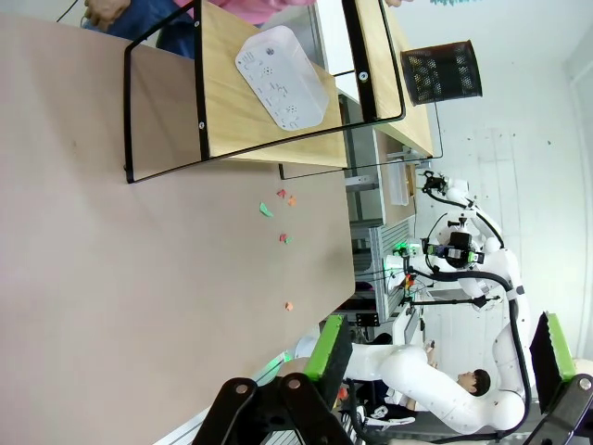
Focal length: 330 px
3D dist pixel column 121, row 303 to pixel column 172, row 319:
5 inches
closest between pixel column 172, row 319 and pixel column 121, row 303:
Pixel column 121, row 303
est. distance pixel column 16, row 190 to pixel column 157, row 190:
11 inches
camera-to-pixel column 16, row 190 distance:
11 inches
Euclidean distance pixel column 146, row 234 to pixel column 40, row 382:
11 inches
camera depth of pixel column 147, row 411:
17 inches
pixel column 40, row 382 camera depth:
10 inches
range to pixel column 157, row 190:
21 inches
